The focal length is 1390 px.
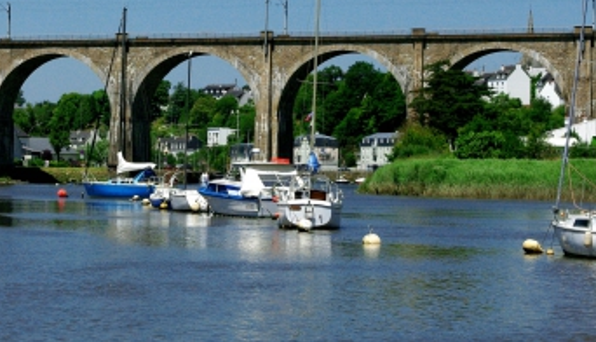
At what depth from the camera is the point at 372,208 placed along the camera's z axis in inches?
2508

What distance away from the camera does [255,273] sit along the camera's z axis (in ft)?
99.5

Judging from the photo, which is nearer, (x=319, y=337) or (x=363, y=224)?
(x=319, y=337)

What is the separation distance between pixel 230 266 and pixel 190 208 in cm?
2622

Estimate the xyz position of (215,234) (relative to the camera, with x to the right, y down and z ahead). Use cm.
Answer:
(-259, 199, 4363)

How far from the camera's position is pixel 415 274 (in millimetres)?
30432

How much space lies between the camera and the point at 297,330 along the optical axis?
20849mm

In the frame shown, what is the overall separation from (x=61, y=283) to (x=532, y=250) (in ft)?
44.2

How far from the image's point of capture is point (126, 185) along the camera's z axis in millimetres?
73244

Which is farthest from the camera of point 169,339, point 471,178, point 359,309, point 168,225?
point 471,178

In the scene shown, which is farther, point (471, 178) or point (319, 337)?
point (471, 178)

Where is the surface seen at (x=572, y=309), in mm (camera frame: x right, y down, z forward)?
(4649, 2345, 24165)

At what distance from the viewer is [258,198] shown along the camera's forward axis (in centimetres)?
5171

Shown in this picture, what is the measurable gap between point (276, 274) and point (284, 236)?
13054 millimetres

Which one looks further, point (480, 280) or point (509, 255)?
point (509, 255)

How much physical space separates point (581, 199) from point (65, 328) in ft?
142

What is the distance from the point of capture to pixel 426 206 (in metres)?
65.3

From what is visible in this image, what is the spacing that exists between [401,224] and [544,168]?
2082cm

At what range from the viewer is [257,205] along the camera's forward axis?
52003 mm

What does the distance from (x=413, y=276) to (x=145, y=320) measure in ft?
31.8

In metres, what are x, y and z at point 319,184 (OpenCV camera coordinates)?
(0.92, 0.55, 59.44)

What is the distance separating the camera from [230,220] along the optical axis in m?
52.0

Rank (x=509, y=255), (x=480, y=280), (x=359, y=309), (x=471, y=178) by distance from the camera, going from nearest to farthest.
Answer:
(x=359, y=309)
(x=480, y=280)
(x=509, y=255)
(x=471, y=178)
